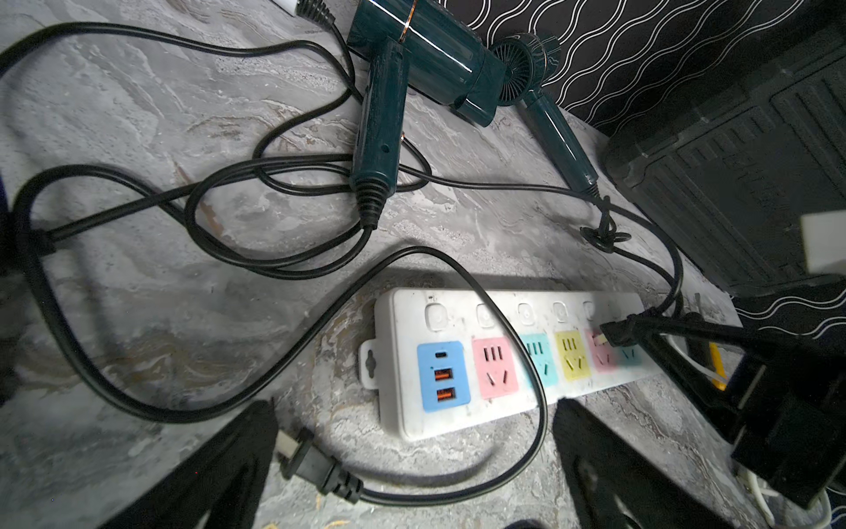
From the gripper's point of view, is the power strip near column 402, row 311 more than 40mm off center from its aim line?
no

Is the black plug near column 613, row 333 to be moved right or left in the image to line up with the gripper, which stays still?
left

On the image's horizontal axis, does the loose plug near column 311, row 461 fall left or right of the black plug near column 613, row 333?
left

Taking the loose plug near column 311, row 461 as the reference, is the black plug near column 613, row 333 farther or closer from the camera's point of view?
farther

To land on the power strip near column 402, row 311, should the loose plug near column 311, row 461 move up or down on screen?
up

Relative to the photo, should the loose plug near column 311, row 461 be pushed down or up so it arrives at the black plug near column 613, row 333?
up

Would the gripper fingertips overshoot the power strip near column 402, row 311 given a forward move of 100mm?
yes

